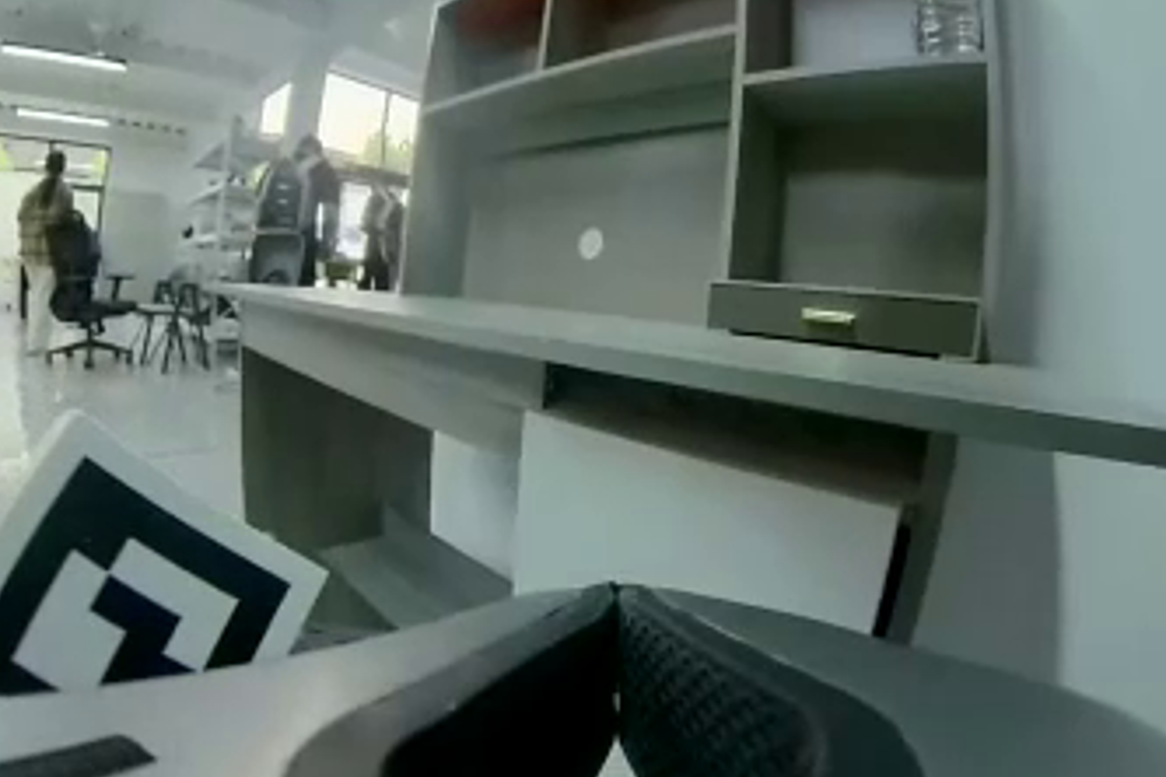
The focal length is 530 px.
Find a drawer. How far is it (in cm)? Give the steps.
Pixel: (789, 313)
Edges: (714, 308), (979, 329)
Span in the image = sqrt((979 - 714)^2 + (329 - 308)^2) = 266 px
Actual span ≈ 22.1 cm
Distance = focal length * actual span / span in the image = 530 * 22.1 / 266 = 44.0 cm
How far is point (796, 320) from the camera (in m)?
0.431
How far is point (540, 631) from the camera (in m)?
0.086
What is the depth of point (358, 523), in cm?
78.3
